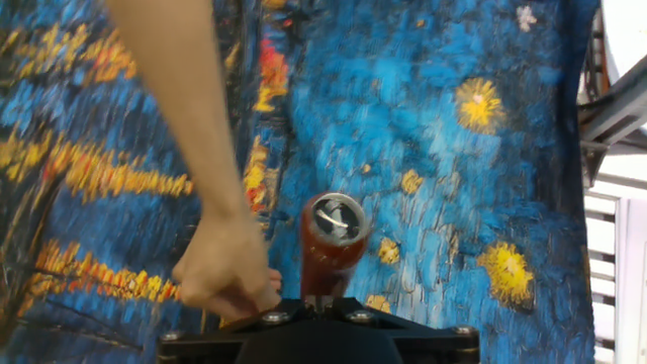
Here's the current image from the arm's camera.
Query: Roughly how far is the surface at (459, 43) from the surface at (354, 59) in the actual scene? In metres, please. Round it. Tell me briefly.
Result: The straight-line distance between the surface at (459, 43) and the surface at (354, 59) is 0.12 m.
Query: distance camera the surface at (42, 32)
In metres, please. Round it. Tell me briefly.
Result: The z-distance from the camera to the surface at (42, 32) is 0.56 m.
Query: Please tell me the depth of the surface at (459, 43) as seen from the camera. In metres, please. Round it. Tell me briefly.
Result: Seen from the camera, the surface at (459, 43) lies at a depth of 0.51 m.
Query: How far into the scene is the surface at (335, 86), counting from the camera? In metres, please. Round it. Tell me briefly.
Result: From the lens, the surface at (335, 86) is about 0.51 m away.
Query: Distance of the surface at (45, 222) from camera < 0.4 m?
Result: no
